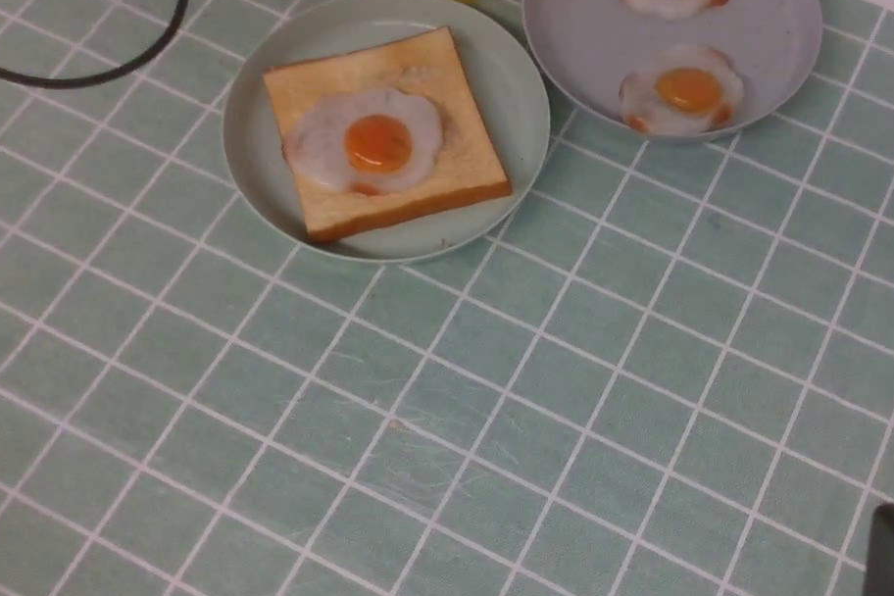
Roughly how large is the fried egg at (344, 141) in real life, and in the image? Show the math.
Real span: about 9.0 cm
Opposite edges: (282, 141), (442, 141)
Span in the image = 442 - 282 = 160 px
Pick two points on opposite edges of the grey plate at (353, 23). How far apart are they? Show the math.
Real span: about 19.1 cm
Opposite edges: (223, 126), (549, 126)
Span in the image = 549 - 223 = 326 px
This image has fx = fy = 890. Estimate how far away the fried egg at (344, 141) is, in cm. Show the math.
Distance from the camera = focal length * real span / span in the image = 890 * 9.0 / 160 = 50.1 cm
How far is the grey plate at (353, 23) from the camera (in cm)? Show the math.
Distance from the camera = focal length * real span / span in the image = 890 * 19.1 / 326 = 52.1 cm
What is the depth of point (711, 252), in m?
0.52
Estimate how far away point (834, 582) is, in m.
0.45
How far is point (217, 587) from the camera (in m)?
0.44
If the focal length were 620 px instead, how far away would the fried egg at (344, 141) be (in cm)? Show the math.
Distance from the camera = focal length * real span / span in the image = 620 * 9.0 / 160 = 34.9 cm
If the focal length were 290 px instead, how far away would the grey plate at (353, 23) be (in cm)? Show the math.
Distance from the camera = focal length * real span / span in the image = 290 * 19.1 / 326 = 17.0 cm
